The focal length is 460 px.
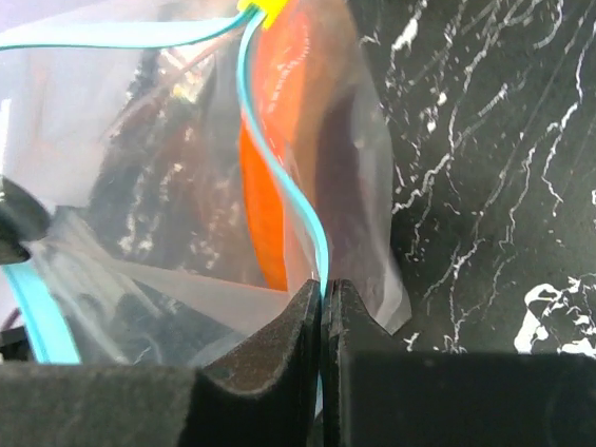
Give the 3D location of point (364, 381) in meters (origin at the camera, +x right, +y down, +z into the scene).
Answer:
(0.006, 0.014, 0.040)

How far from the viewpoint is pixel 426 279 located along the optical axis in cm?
32.9

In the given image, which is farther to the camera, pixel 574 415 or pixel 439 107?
pixel 439 107

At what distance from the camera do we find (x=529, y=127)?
29.6 cm

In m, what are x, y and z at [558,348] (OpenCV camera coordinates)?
(0.162, 0.078, 0.265)

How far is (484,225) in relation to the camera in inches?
12.07

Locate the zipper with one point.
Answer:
[287,194]

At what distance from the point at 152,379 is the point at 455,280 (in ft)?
1.004

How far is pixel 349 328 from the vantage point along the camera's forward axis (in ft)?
0.316

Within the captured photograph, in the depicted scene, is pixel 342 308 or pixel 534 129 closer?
pixel 342 308

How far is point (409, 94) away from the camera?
1.180 feet

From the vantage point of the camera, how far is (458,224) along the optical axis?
0.319 m

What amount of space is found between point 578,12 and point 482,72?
7.0 cm

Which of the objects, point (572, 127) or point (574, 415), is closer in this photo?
point (574, 415)

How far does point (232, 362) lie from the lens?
8.1 centimetres

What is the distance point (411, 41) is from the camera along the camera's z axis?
0.365 meters

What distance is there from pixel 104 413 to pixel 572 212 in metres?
0.303

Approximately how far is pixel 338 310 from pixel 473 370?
79mm
